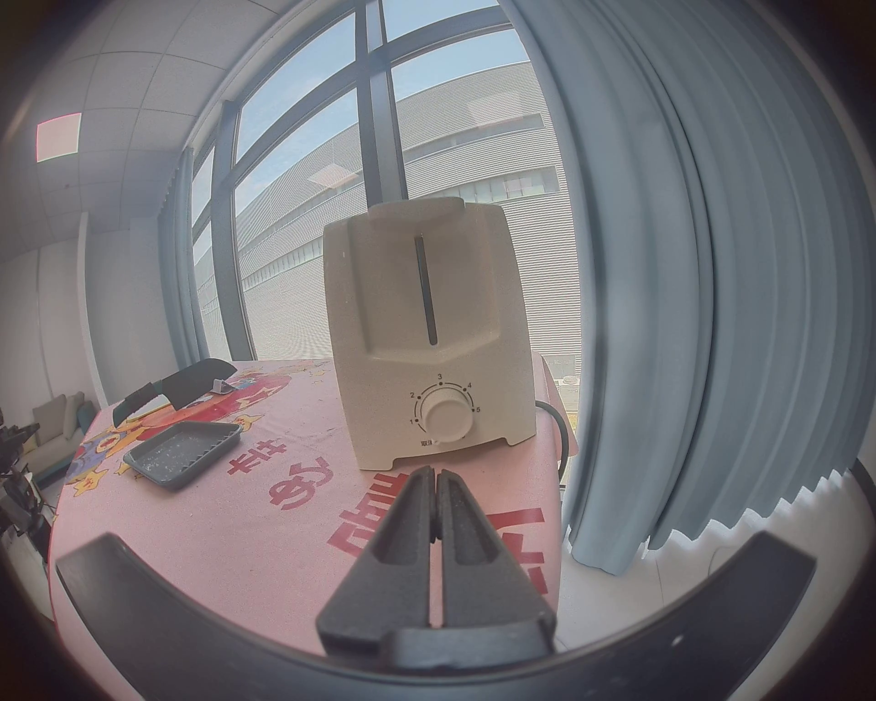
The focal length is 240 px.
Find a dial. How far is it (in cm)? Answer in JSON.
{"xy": [445, 410], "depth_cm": 12.9}
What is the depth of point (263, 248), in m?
1.104
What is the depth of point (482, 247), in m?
0.135
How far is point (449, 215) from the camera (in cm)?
13.0
